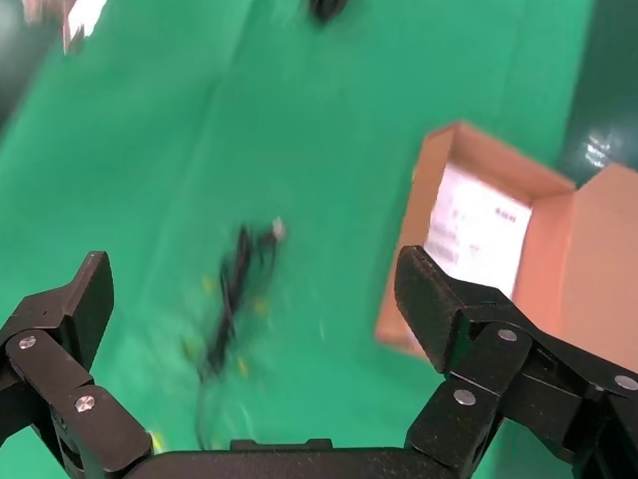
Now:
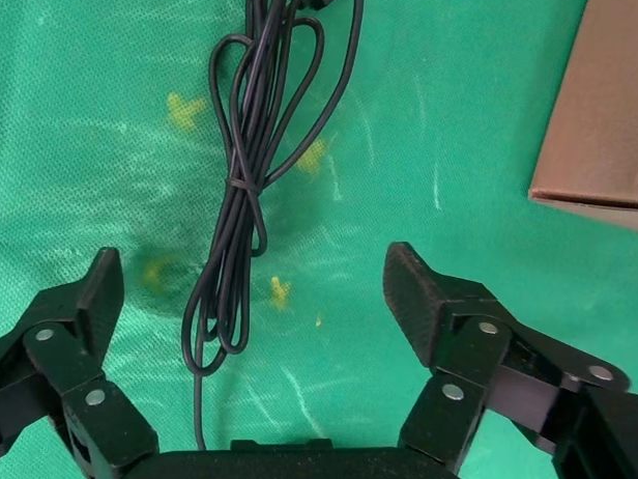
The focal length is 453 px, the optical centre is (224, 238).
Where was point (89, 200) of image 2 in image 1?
[167, 315]
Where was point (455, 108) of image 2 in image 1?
[330, 291]
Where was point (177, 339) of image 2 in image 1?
[194, 381]
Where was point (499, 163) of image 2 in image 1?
[357, 319]
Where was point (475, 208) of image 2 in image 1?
[345, 340]
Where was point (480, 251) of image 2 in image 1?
[350, 363]
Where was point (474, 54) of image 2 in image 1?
[338, 268]
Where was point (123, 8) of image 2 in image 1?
[189, 247]
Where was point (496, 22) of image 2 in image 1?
[348, 255]
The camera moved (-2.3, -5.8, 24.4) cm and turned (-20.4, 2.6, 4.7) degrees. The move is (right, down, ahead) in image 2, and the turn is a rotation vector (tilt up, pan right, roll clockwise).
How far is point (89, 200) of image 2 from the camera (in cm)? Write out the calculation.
In image 1: (167, 315)
Lens distortion: small
Without the rotation = (167, 315) rotated by (20.4, -2.6, -4.7) degrees = (146, 157)
Disparity in x = 146 - 89 = 57 px
Pixels from centre = 146 - 224 = -78 px
Depth = (focal length * move right - pixels from centre * move ahead) / disparity = (453 * (-2.3) - (-78) * 24.4) / 57 = (-1041.9 - (-1903.2)) / 57 = 861.3 / 57 = 15.1 cm
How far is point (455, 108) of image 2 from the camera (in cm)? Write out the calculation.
In image 1: (330, 291)
Lens distortion: small
Without the rotation = (330, 291) rotated by (20.4, -2.6, -4.7) degrees = (308, 119)
Disparity in x = 308 - 455 = -147 px
Pixels from centre = 308 - 224 = 84 px
Depth = (focal length * move right - pixels from centre * move ahead) / disparity = (453 * (-2.3) - 84 * 24.4) / (-147) = (-1041.9 - 2049.6) / (-147) = -3091.5 / (-147) = 21.0 cm
